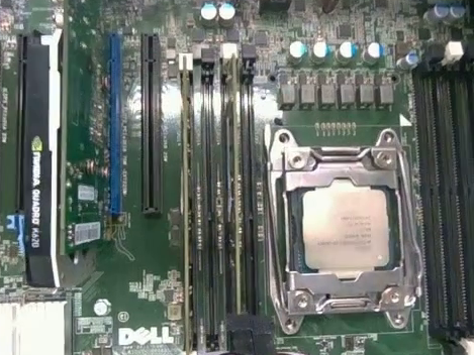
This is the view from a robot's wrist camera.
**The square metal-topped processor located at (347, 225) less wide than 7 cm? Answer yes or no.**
yes

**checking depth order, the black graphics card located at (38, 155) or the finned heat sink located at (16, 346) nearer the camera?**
It looks like the black graphics card is nearer.

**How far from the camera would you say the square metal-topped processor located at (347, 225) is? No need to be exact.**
Roughly 20 cm.

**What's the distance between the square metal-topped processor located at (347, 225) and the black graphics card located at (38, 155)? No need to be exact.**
~14 cm

